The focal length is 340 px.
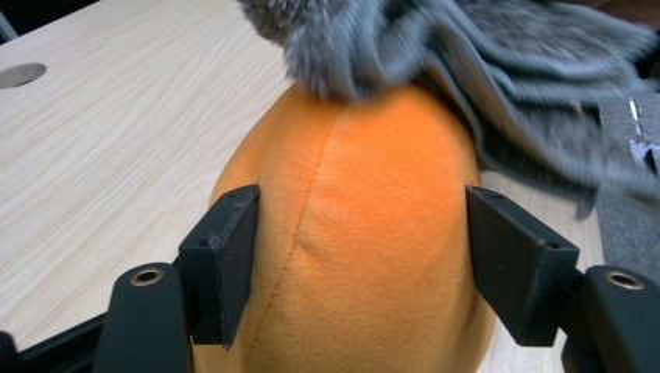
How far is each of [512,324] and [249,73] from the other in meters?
0.312

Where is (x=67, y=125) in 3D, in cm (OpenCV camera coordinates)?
(-22.1, -5.2, 28.2)

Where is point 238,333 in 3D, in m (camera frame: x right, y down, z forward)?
(-0.023, 0.037, 0.085)

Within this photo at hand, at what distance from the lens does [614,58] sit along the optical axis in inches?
4.86

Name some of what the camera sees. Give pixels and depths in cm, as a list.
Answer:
- orange plush ball (366, 233): 8.4 cm

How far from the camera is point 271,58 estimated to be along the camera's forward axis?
0.346m

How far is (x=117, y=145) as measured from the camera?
264 millimetres

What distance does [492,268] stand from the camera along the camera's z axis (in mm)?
83

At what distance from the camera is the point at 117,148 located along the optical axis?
0.261m

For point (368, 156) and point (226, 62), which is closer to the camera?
point (368, 156)

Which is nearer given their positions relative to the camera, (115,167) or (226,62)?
(115,167)

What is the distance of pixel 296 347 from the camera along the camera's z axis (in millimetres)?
80

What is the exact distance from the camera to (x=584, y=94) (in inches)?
4.79

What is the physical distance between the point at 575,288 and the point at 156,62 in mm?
391

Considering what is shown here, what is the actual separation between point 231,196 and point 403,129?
5.1cm

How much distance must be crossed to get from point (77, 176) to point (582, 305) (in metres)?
0.293

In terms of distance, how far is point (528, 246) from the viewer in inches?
2.77

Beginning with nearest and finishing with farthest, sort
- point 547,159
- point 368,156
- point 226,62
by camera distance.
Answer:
point 368,156
point 547,159
point 226,62
